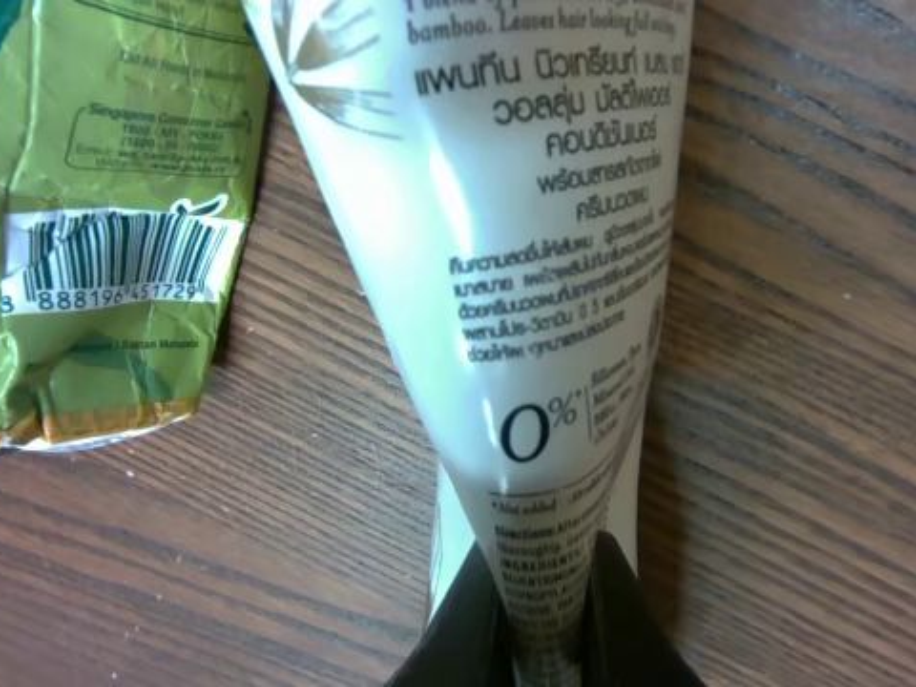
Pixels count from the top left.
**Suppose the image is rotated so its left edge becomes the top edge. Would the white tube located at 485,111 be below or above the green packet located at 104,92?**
Below.

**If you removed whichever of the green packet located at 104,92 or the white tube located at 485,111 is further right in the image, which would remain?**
The green packet.

